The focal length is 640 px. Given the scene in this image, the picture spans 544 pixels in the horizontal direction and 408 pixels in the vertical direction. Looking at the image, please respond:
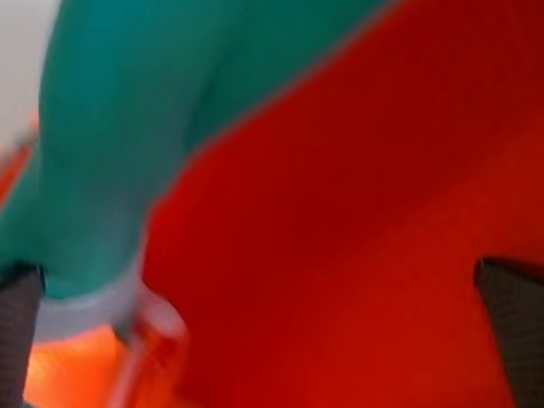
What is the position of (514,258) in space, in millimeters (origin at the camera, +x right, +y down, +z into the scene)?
(35, 8, 96)

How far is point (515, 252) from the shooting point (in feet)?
0.323

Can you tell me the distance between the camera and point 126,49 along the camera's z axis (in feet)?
0.254

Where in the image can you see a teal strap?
[155,66]

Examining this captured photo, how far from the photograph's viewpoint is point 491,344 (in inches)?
4.00

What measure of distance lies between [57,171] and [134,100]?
0.055 feet

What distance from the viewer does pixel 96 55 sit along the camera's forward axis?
7.8cm

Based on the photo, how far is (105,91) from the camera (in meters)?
0.081

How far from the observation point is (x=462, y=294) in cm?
10.4

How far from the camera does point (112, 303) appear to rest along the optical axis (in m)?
0.109

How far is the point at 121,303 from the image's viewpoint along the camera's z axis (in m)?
0.110

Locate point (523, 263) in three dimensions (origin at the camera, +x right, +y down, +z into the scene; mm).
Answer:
(36, 9, 94)
